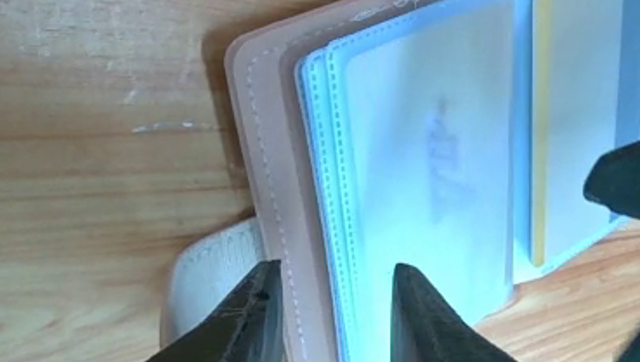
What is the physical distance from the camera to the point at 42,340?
5.85 inches

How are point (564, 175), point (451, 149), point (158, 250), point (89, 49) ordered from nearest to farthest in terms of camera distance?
point (89, 49) → point (158, 250) → point (451, 149) → point (564, 175)

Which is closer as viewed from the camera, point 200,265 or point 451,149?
point 200,265

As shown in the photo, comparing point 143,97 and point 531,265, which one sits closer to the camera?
point 143,97

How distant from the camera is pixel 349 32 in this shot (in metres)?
0.16

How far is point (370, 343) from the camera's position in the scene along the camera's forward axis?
19.4 cm

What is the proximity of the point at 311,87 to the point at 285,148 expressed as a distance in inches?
0.57

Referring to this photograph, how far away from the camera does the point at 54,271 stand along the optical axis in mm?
145

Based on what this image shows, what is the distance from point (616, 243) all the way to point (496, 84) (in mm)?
111

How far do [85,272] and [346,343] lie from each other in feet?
0.23

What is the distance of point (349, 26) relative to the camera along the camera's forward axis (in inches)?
6.37

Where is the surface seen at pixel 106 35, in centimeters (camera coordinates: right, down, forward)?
(-3.8, -2.6, 13.6)

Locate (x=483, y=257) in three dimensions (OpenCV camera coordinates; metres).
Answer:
(0.046, 0.021, 0.209)

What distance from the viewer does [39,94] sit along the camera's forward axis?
13.3 centimetres

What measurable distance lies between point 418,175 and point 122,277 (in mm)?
75

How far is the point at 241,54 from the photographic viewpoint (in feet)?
0.49

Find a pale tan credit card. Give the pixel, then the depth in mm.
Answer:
(434, 156), 186 mm

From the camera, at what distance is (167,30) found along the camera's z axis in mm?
143
